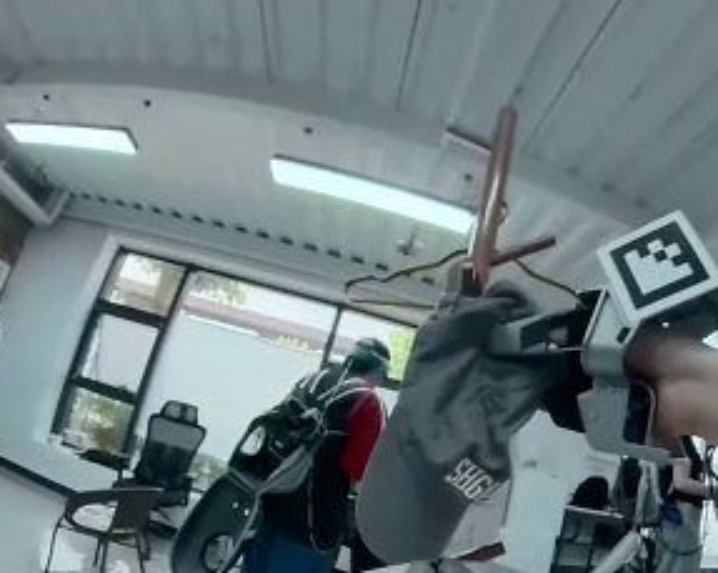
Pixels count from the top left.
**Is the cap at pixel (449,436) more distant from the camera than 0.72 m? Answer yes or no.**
no

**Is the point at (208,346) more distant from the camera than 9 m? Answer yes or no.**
no

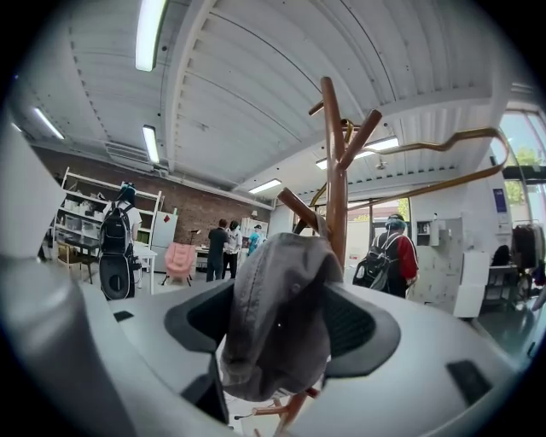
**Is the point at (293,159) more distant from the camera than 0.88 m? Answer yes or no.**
yes

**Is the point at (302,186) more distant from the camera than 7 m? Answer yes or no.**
no

